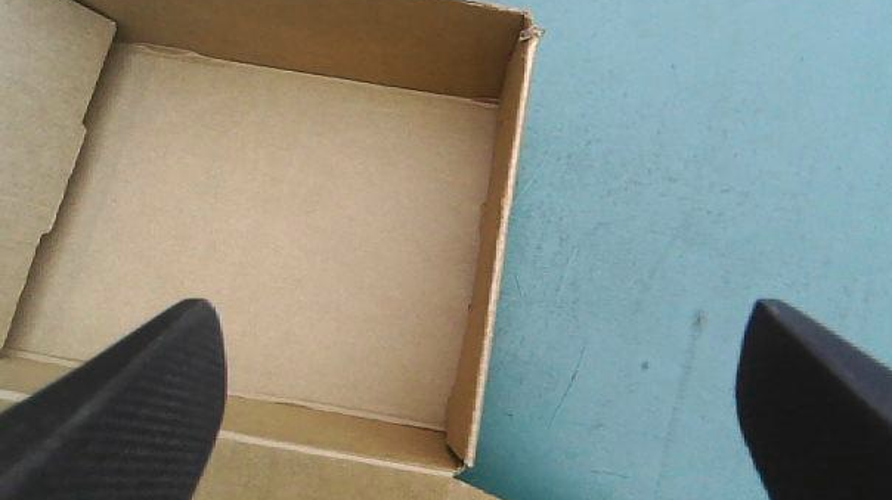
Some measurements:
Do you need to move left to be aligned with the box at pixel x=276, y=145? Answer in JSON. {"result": true}
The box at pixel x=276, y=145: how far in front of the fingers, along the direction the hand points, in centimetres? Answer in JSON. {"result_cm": 27.6}
